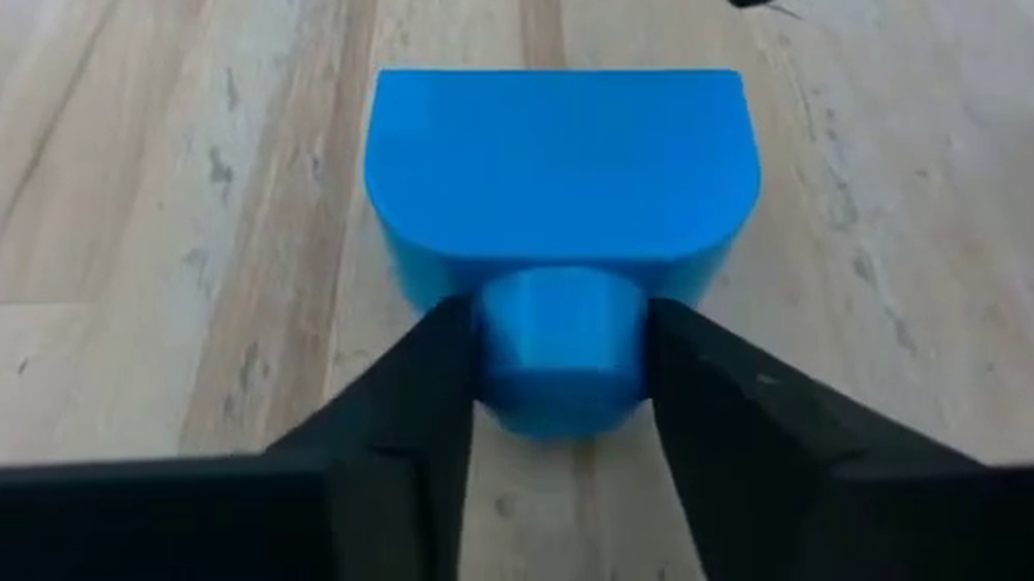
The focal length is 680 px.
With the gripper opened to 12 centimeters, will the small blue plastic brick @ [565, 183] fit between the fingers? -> yes
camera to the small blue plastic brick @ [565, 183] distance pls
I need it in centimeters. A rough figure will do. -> 10
